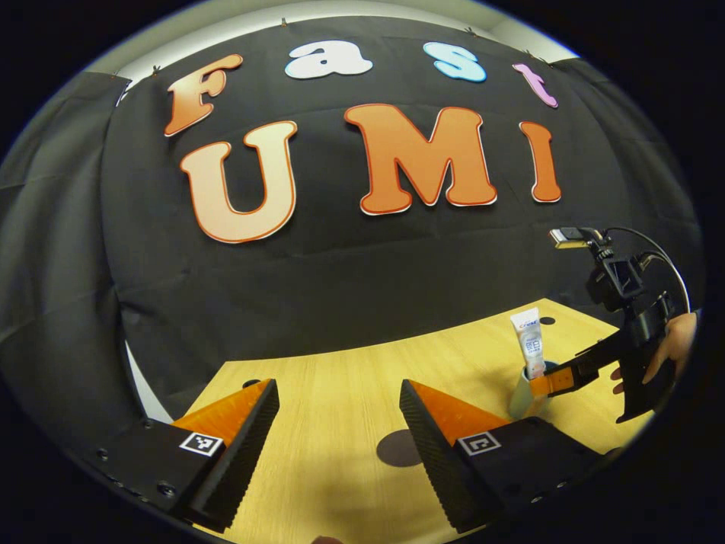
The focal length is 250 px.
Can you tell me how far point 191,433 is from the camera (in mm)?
57

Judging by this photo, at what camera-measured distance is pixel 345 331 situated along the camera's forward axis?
0.69 metres

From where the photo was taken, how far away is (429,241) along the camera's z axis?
0.65 m

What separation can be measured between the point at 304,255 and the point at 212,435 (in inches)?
21.96

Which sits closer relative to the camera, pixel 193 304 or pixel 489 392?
pixel 489 392

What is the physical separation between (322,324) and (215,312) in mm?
315

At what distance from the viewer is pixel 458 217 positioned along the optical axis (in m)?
0.64

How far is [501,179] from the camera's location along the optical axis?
614 millimetres

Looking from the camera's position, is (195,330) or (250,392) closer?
(250,392)

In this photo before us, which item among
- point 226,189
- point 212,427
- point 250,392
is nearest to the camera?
point 212,427

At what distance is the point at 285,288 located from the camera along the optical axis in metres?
0.62

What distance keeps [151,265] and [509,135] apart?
1.18 m

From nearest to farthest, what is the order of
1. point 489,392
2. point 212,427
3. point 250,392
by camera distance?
point 212,427
point 250,392
point 489,392

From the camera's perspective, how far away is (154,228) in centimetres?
49.4

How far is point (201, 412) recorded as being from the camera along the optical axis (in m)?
0.08

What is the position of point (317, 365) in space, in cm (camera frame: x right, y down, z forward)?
(-12.4, 30.1, 63.6)

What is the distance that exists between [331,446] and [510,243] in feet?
2.62

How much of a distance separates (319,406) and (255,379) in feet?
0.76

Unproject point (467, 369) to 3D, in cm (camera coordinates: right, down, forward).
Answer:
(26.8, 27.1, 52.7)

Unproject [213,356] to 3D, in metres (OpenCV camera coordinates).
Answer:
(-0.471, 0.309, 0.632)

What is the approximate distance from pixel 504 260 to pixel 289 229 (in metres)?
0.67

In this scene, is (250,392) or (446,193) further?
(446,193)

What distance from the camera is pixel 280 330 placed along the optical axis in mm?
653
